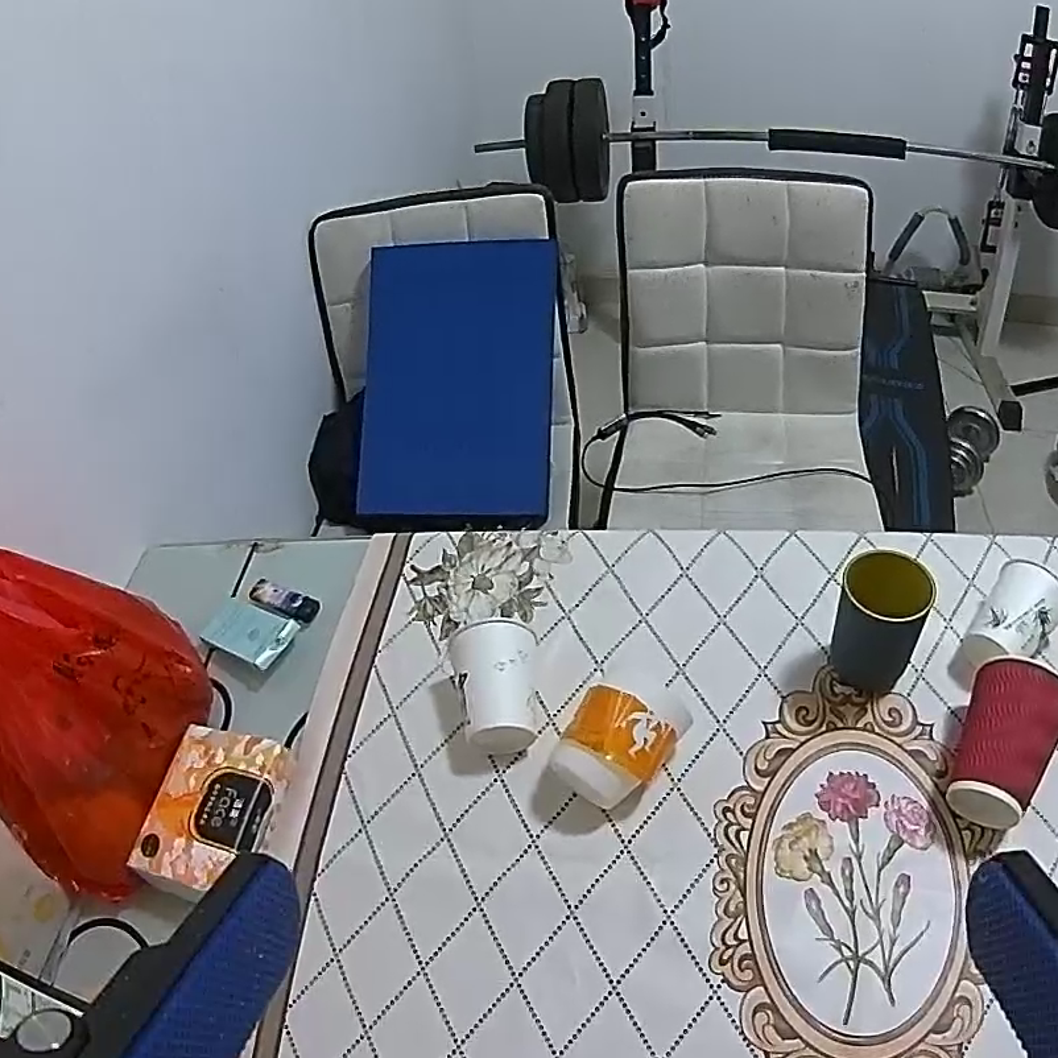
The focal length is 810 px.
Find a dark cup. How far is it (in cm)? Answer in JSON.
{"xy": [879, 614], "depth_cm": 60.3}
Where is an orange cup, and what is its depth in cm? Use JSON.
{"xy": [618, 743], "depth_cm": 54.1}
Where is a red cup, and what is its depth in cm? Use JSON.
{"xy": [1007, 739], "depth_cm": 52.4}
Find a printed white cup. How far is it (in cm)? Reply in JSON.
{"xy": [1017, 614], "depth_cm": 60.0}
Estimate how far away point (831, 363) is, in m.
1.252
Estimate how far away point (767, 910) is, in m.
0.524
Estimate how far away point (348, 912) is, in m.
0.534
